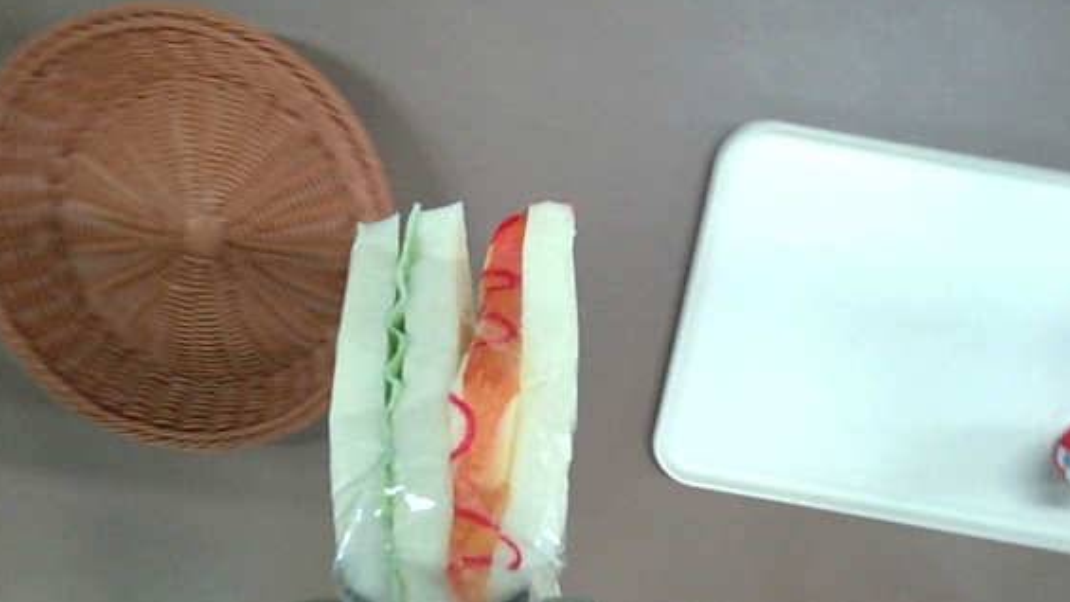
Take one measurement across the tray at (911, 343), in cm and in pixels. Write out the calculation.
Real span ~ 27.2 cm
Edge pixels: (890, 520), (952, 154)
Apparent span = sqrt((952 - 890)**2 + (520 - 154)**2) = 371 px
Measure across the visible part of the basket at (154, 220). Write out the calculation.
Real span ~ 28.7 cm
Edge pixels: (93, 419), (230, 20)
Apparent span = sqrt((230 - 93)**2 + (419 - 20)**2) = 422 px
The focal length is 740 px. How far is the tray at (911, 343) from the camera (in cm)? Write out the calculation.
Depth = focal length * real span / apparent span = 740 * 27.2 / 371 = 54.3 cm
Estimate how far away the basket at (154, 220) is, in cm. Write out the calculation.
Depth = focal length * real span / apparent span = 740 * 28.7 / 422 = 50.3 cm
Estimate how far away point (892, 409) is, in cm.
53.5
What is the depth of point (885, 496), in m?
0.553
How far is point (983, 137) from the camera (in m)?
0.484
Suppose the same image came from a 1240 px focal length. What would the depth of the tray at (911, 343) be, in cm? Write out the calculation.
Depth = focal length * real span / apparent span = 1240 * 27.2 / 371 = 90.9 cm
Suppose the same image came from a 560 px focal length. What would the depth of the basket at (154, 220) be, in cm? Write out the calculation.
Depth = focal length * real span / apparent span = 560 * 28.7 / 422 = 38.1 cm
